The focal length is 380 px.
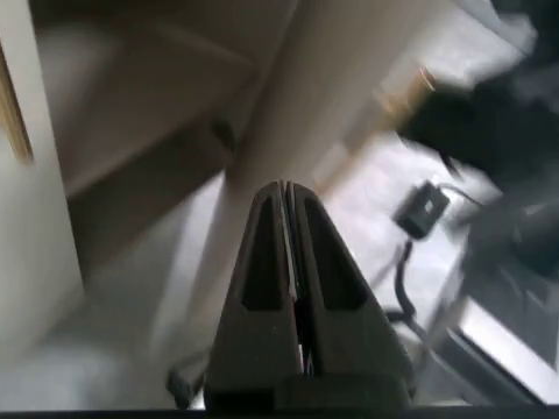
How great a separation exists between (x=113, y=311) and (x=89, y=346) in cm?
7.4

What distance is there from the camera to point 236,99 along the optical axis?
2.220 feet

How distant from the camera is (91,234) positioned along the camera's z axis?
0.637 meters

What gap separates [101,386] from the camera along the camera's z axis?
0.648 m

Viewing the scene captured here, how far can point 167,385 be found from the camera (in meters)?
0.692

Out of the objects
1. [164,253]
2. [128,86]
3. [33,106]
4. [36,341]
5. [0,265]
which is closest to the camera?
[33,106]

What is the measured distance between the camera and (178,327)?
2.461ft

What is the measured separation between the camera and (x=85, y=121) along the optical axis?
459 mm

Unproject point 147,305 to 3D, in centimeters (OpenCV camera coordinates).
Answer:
(-26.6, 19.3, 74.2)

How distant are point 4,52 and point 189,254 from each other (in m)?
0.636

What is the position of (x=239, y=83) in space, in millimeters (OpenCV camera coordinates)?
(-66, -206, 616)

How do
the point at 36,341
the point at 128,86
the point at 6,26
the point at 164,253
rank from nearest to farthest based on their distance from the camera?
1. the point at 6,26
2. the point at 128,86
3. the point at 36,341
4. the point at 164,253

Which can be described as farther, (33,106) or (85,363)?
(85,363)

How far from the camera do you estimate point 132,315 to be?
2.362 feet

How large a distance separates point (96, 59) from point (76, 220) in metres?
0.276

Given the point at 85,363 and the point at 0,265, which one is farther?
the point at 85,363

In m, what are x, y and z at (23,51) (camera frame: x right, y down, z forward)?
(-0.184, -0.114, 0.260)

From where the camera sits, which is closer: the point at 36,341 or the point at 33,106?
the point at 33,106

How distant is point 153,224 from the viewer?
70.6cm

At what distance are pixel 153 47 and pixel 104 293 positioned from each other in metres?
0.461

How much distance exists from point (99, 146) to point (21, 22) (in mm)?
221

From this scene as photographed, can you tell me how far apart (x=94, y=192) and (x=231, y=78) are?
322 millimetres

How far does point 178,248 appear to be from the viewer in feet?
2.698
